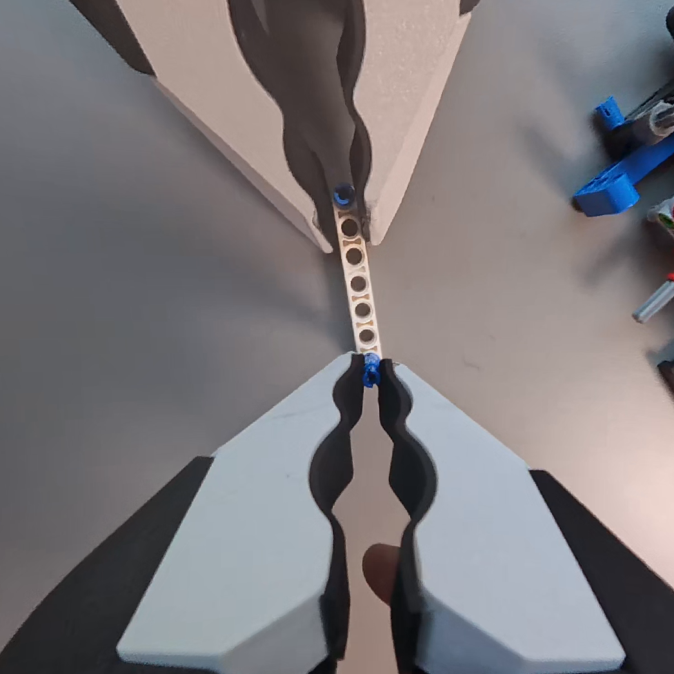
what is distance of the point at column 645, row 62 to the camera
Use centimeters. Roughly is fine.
~16 centimeters

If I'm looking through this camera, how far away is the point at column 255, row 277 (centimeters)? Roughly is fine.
~17 centimeters

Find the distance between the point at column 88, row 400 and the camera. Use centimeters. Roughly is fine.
~17 centimeters

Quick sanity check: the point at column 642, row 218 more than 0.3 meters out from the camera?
no

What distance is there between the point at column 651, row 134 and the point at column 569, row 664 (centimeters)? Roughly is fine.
~13 centimeters

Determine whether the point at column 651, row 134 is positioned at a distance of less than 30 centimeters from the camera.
yes

